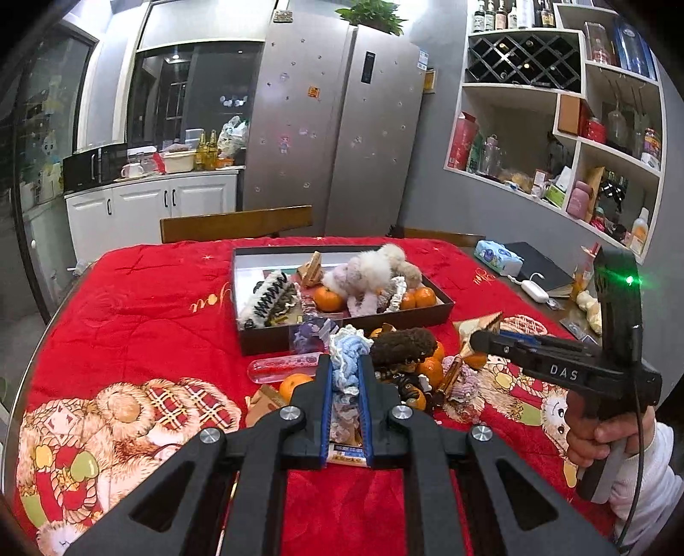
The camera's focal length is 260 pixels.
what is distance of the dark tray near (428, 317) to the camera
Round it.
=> 39 cm
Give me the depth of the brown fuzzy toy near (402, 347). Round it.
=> 23 cm
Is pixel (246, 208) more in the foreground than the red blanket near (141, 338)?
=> no
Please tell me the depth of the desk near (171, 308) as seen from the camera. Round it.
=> 33 cm
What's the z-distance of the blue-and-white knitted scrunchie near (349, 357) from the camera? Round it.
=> 12 cm
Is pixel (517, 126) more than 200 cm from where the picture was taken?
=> no
